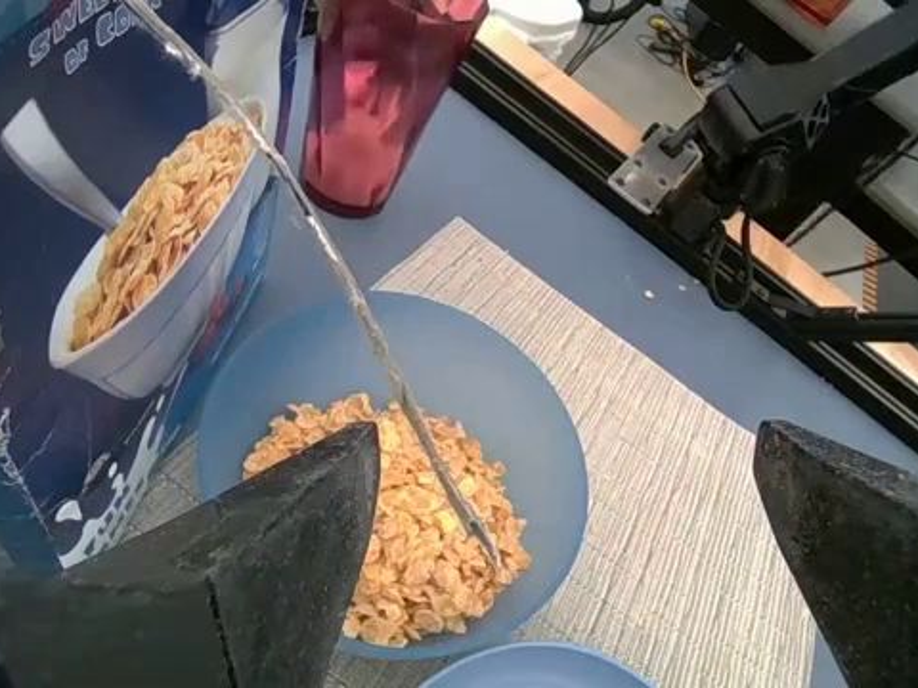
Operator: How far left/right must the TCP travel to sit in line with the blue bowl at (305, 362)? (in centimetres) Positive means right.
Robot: -11.6
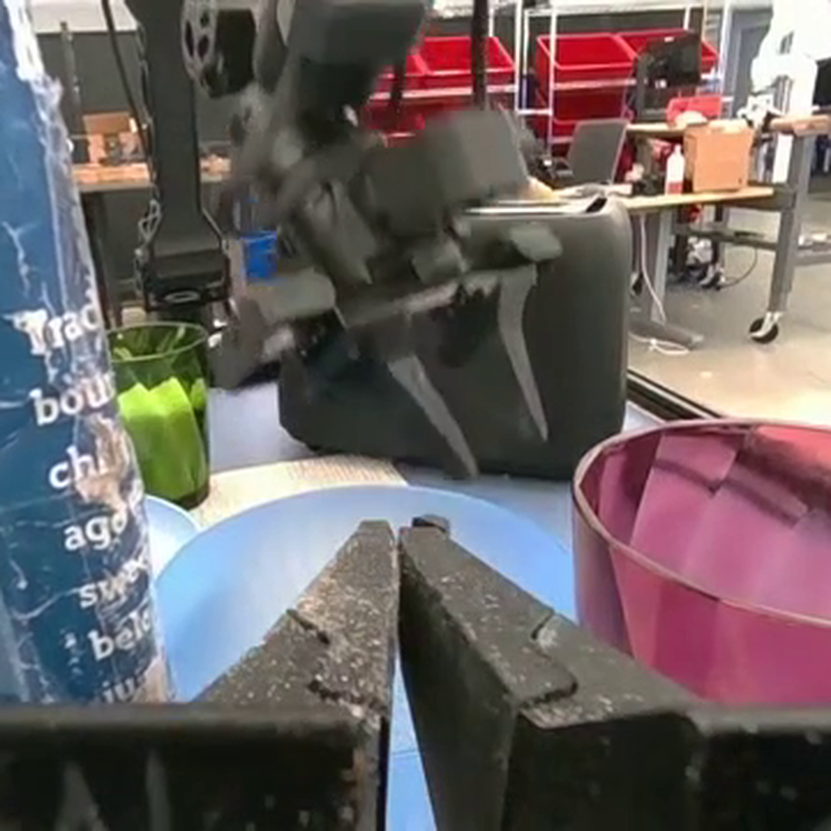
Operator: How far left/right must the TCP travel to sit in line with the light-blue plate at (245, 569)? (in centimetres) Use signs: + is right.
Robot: -4.5
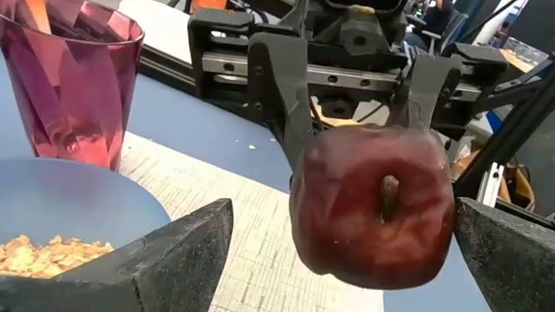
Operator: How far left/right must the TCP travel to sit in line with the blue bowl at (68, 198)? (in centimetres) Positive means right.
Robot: -20.0
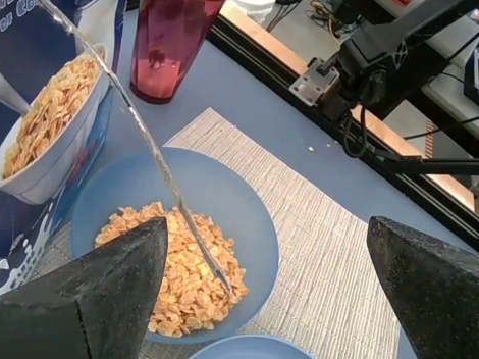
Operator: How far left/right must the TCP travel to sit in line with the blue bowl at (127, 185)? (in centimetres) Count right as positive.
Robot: -11.6
